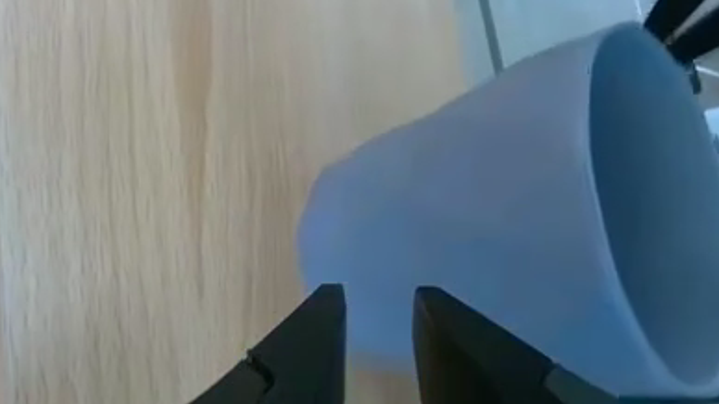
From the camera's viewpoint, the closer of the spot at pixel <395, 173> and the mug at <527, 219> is the mug at <527, 219>.
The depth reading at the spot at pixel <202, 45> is 6.9 in.
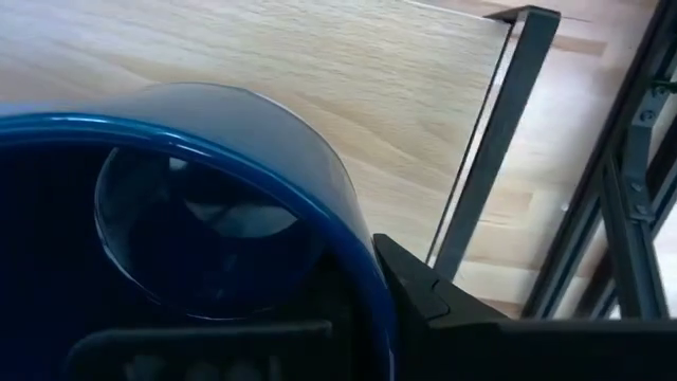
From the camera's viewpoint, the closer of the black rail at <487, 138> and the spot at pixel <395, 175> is the black rail at <487, 138>.
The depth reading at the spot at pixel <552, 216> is 13.1 in.
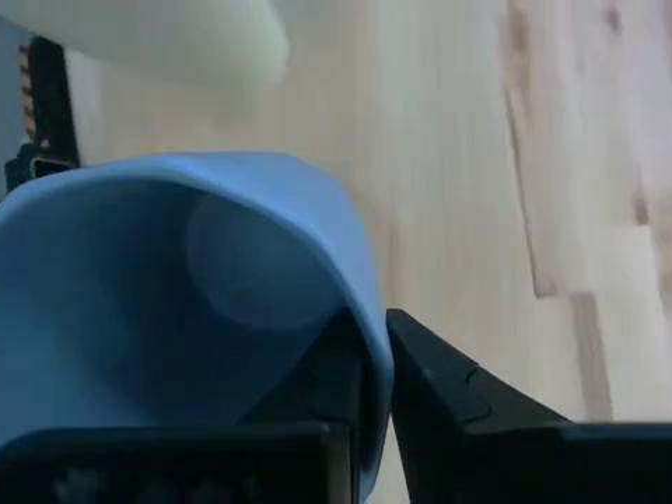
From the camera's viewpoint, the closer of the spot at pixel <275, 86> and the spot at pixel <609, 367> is the spot at pixel <275, 86>.
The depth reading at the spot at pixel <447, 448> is 2.4 in.
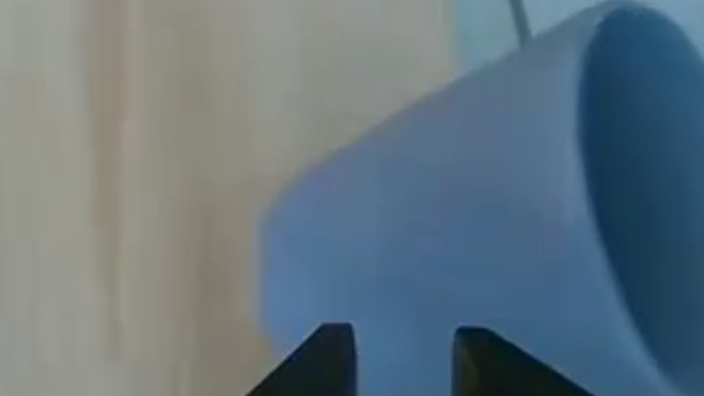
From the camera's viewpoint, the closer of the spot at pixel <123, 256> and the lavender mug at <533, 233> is the lavender mug at <533, 233>.
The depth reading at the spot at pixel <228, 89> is 8.7 in.
